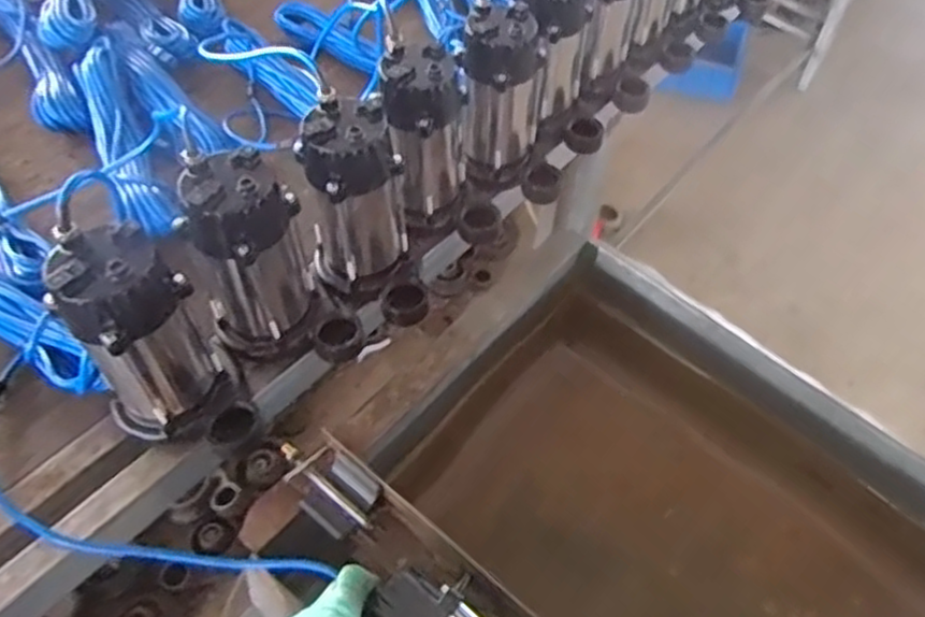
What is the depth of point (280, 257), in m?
0.71
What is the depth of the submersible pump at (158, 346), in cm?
70.4
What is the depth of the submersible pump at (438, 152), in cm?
90.2
